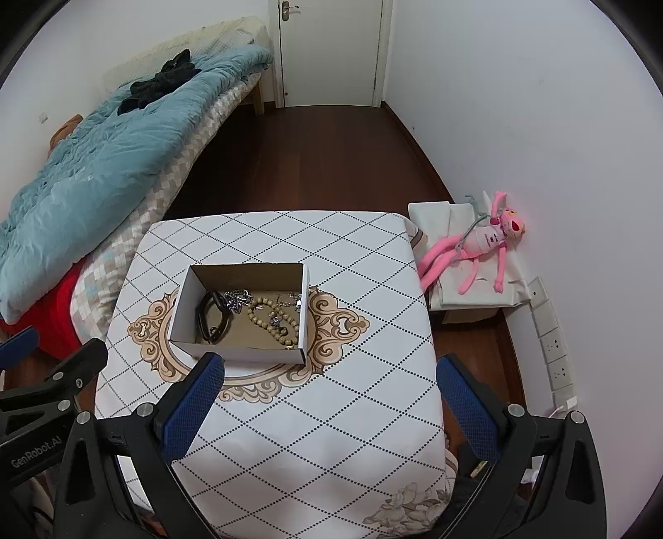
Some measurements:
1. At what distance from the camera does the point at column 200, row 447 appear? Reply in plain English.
The point at column 200, row 447 has a depth from the camera of 26.2 cm.
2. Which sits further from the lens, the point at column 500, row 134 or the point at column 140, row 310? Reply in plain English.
Of the point at column 140, row 310 and the point at column 500, row 134, the camera is farther from the point at column 500, row 134.
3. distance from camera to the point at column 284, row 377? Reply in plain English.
Seen from the camera, the point at column 284, row 377 lies at a depth of 32.4 cm.
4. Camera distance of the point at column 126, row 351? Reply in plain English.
From the viewpoint of this photo, the point at column 126, row 351 is 32.2 cm away.
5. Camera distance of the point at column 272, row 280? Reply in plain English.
From the viewpoint of this photo, the point at column 272, row 280 is 36.7 cm away.
